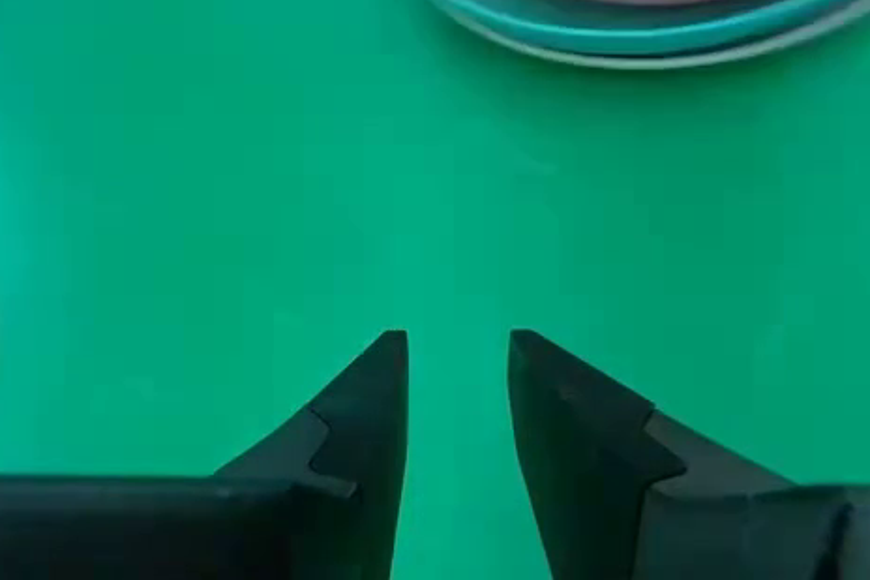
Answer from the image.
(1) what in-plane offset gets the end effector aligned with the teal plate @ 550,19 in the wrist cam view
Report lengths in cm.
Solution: right by 5.6 cm and up by 5.9 cm
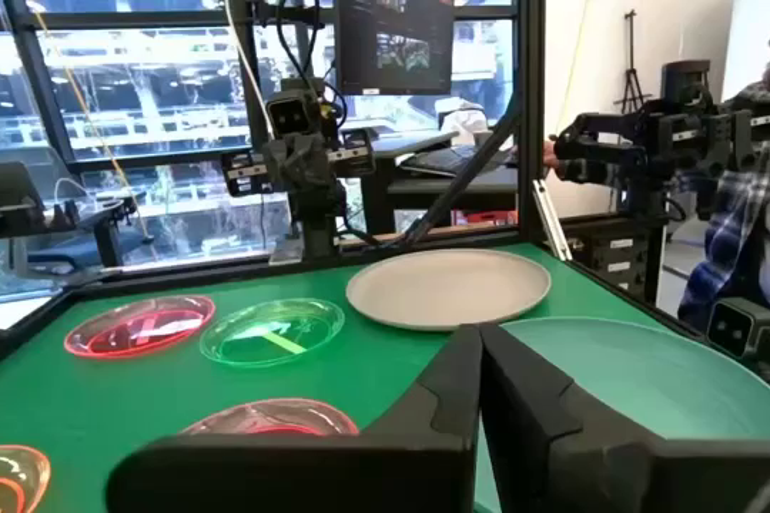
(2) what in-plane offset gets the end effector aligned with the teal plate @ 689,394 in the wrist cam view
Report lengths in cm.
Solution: right by 19.7 cm and down by 17.1 cm
